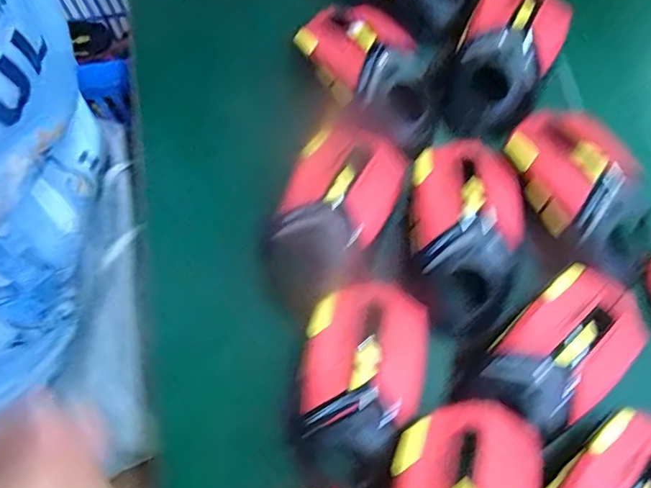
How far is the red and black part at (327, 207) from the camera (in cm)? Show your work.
Endpoints: (379, 132), (289, 312)
Physical span: about 12.4 cm
Apparent span = sqrt((379 - 289)^2 + (312 - 132)^2) = 201 px
Focal length: about 520 px
Depth = focal length * physical span / apparent span = 520 * 12.4 / 201 = 32.1 cm
